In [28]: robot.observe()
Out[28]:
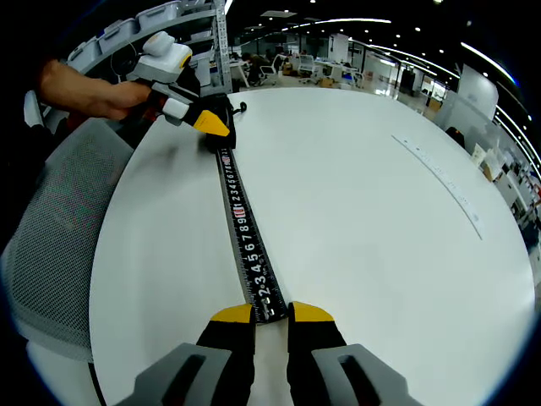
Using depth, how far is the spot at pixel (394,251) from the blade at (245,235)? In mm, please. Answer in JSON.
{"estimate_mm": 147}
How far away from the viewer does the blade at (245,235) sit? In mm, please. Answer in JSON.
{"estimate_mm": 151}
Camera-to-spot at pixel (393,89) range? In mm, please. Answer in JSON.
{"estimate_mm": 3139}
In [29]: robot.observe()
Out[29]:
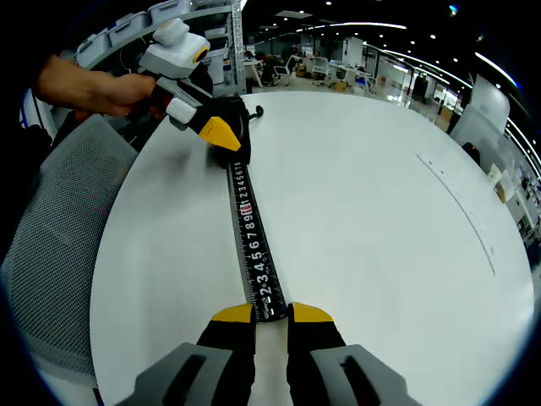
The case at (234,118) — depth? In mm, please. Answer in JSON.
{"estimate_mm": 193}
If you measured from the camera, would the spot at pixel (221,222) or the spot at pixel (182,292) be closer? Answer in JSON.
{"estimate": "spot at pixel (182,292)"}
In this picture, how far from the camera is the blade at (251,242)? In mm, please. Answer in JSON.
{"estimate_mm": 145}
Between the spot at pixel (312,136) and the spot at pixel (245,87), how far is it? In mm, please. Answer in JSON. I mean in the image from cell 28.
{"estimate_mm": 3814}
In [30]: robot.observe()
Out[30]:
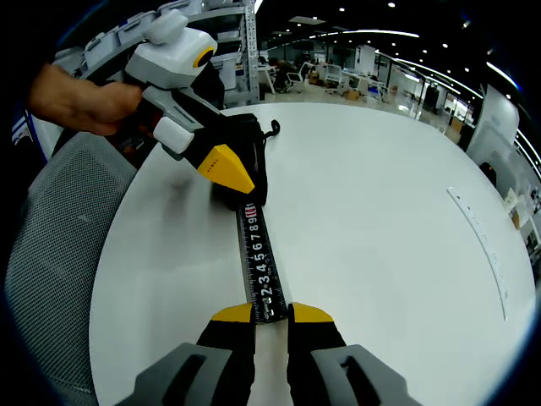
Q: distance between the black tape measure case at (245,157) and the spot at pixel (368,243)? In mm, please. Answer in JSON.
{"estimate_mm": 146}
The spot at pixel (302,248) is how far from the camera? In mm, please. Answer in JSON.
{"estimate_mm": 159}
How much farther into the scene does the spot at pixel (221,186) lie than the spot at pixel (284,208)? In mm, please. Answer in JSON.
{"estimate_mm": 29}
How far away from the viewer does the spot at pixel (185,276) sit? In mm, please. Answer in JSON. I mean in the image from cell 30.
{"estimate_mm": 141}
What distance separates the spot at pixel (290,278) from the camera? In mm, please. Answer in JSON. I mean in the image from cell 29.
{"estimate_mm": 138}
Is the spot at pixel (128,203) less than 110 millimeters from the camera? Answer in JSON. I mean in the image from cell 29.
{"estimate": false}
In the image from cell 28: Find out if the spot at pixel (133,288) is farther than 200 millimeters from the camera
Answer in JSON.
{"estimate": false}
